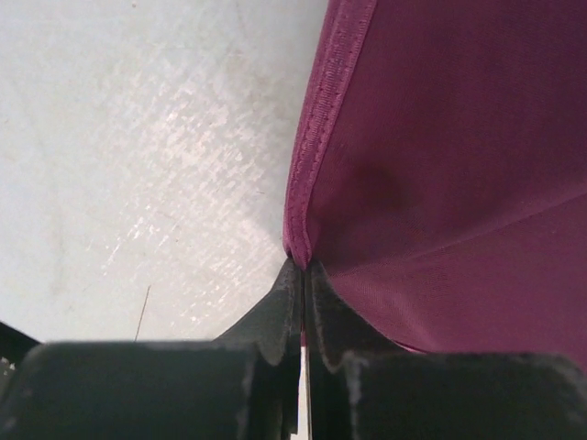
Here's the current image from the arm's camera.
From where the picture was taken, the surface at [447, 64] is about 10.7 cm away.
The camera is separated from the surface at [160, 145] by 13.3 cm.
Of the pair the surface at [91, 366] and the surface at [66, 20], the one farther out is the surface at [66, 20].
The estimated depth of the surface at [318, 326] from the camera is 8.4 cm.
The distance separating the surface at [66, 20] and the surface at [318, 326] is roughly 11.1 cm.
